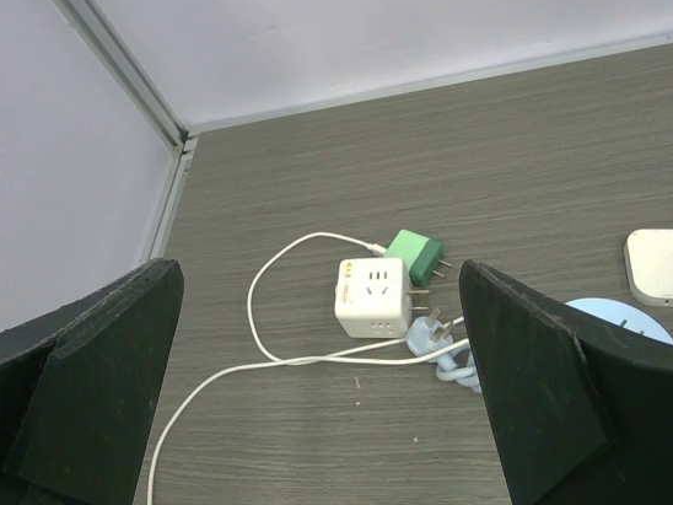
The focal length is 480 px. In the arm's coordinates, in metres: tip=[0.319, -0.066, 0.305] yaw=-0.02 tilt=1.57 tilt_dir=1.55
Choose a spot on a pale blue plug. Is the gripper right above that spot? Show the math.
Pale blue plug: pixel (431, 336)
Where the gripper would land: (429, 470)
Offset right in the image ≈ 0.018 m
Offset up in the image ≈ 0.092 m
Image right, in the arm's axes = (cos(yaw), sin(yaw)) = (cos(-0.02), sin(-0.02)) = (1.000, -0.020)
Image up, in the arm's axes = (-sin(yaw), cos(yaw)) = (0.020, 1.000)
Move = offset right * image right + offset up * image up = 0.018 * (1.000, -0.020) + 0.092 * (0.020, 1.000) = (0.020, 0.092) m
Goal = tip + move = (0.319, -0.066) + (0.020, 0.092) = (0.339, 0.026) m
Distance to move = sqrt(0.020^2 + 0.092^2) = 0.094 m
Lined up (within 0.02 m)? 0.094 >= 0.02, so no
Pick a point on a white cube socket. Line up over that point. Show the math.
White cube socket: pixel (375, 296)
Where the gripper would land: (429, 470)
Offset right in the image ≈ -0.021 m
Offset up in the image ≈ 0.121 m
Image right, in the arm's axes = (cos(yaw), sin(yaw)) = (cos(-0.02), sin(-0.02)) = (1.000, -0.020)
Image up, in the arm's axes = (-sin(yaw), cos(yaw)) = (0.020, 1.000)
Move = offset right * image right + offset up * image up = -0.021 * (1.000, -0.020) + 0.121 * (0.020, 1.000) = (-0.019, 0.121) m
Goal = tip + move = (0.319, -0.066) + (-0.019, 0.121) = (0.300, 0.055) m
Distance to move = sqrt((-0.019)^2 + 0.121^2) = 0.122 m
Lined up already (within 0.02 m)? 0.122 >= 0.02, so no
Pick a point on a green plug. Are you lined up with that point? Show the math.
Green plug: pixel (414, 257)
Where the gripper would land: (429, 470)
Offset right in the image ≈ 0.014 m, after correcting for the viewing angle (in raw pixels, the point is left of the landing spot)
Offset up in the image ≈ 0.170 m
Image right, in the arm's axes = (cos(yaw), sin(yaw)) = (cos(-0.02), sin(-0.02)) = (1.000, -0.020)
Image up, in the arm's axes = (-sin(yaw), cos(yaw)) = (0.020, 1.000)
Move = offset right * image right + offset up * image up = 0.014 * (1.000, -0.020) + 0.170 * (0.020, 1.000) = (0.017, 0.170) m
Goal = tip + move = (0.319, -0.066) + (0.017, 0.170) = (0.336, 0.104) m
Distance to move = sqrt(0.017^2 + 0.170^2) = 0.171 m
Lined up (within 0.02 m)? 0.171 >= 0.02, so no
